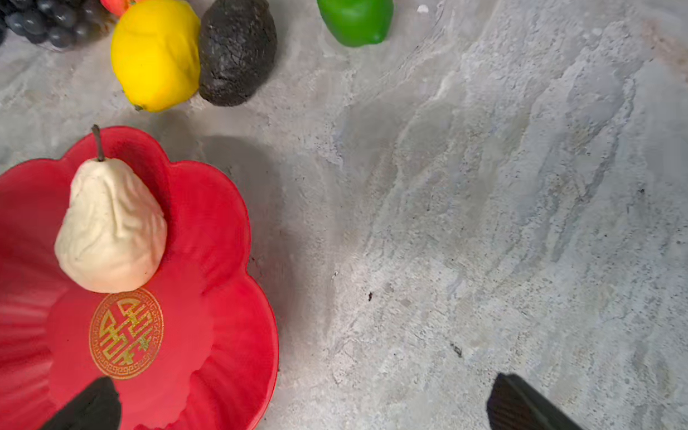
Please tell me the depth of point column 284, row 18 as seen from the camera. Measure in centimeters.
30.6 cm
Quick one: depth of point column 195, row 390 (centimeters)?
25.1 cm
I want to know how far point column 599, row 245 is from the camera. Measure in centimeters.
25.5 cm
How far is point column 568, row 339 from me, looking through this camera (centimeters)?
24.7 cm
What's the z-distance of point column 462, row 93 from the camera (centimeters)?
28.1 cm
